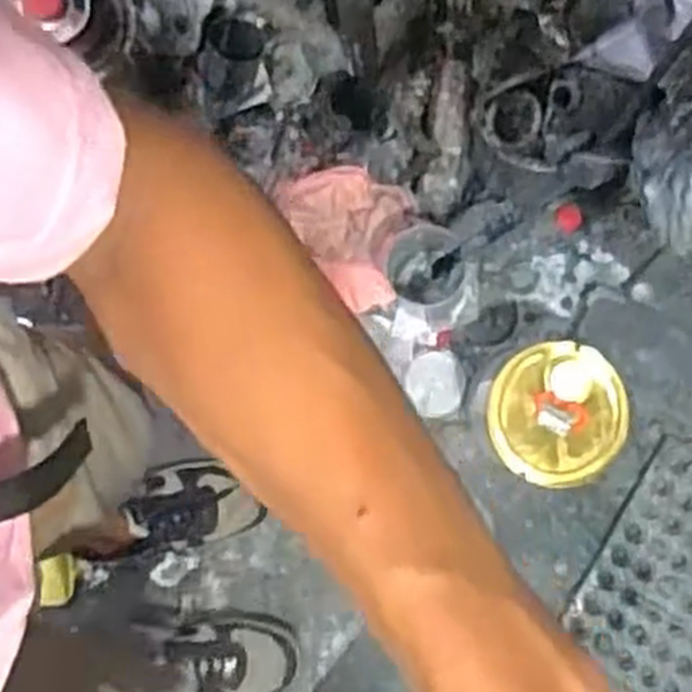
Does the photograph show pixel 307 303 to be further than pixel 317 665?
No

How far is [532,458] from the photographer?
1.14 m

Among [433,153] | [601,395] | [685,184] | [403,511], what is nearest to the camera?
[403,511]

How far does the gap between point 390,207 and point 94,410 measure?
0.66m

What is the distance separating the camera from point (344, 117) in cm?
135.3

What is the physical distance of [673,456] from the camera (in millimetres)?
1334

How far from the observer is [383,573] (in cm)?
29.5

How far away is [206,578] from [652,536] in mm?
605

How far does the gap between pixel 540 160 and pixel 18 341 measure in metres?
0.70

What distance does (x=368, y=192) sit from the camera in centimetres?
134.2

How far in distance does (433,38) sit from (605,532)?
2.359 feet

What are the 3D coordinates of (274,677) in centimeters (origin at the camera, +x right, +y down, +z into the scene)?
(-8.7, 41.9, 129.4)

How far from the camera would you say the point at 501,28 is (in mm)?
1217

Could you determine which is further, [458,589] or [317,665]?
[317,665]

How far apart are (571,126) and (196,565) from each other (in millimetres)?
760

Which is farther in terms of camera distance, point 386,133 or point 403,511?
point 386,133

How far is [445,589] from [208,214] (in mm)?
140

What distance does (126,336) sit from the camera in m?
0.35

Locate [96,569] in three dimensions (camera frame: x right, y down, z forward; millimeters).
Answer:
(-327, 291, 1348)

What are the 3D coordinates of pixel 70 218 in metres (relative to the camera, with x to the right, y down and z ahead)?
(-0.082, -0.039, 0.293)

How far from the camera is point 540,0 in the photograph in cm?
108.6

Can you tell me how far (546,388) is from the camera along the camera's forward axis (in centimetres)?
114.2

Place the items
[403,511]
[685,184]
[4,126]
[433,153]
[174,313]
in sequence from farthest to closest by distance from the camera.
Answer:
1. [433,153]
2. [685,184]
3. [174,313]
4. [403,511]
5. [4,126]
